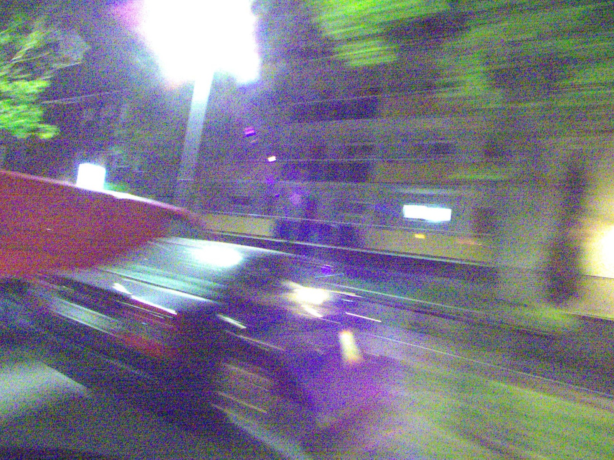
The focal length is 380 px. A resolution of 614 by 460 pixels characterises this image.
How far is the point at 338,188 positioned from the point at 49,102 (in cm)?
1172

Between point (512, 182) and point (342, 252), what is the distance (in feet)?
49.2

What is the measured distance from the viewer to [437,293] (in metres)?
10.9

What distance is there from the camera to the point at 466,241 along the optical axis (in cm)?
1438

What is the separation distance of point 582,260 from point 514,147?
9.38 meters

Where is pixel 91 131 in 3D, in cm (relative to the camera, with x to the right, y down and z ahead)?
(-1468, -647, 2548)

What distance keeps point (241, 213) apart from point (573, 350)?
15023 mm

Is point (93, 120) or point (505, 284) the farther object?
point (93, 120)

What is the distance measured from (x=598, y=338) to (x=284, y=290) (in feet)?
23.3

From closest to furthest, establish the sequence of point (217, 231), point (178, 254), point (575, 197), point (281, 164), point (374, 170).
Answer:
point (178, 254)
point (575, 197)
point (374, 170)
point (281, 164)
point (217, 231)

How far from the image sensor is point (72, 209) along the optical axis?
4.58 meters

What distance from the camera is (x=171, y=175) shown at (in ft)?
69.8

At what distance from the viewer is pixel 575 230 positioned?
34.9ft

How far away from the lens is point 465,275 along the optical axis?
15.7m

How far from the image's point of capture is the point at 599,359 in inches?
296

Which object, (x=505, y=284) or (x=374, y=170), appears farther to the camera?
(x=374, y=170)

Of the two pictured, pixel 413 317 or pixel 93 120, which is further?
pixel 93 120

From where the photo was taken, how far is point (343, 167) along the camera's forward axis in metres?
17.1

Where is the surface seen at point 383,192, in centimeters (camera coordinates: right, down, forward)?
(343, -162, 1714)

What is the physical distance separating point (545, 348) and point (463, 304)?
218 cm

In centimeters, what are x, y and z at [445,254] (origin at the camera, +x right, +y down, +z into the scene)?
(529, 92, 1466)

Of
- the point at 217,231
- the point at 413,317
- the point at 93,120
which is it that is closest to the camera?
the point at 413,317

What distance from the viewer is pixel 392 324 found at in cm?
943
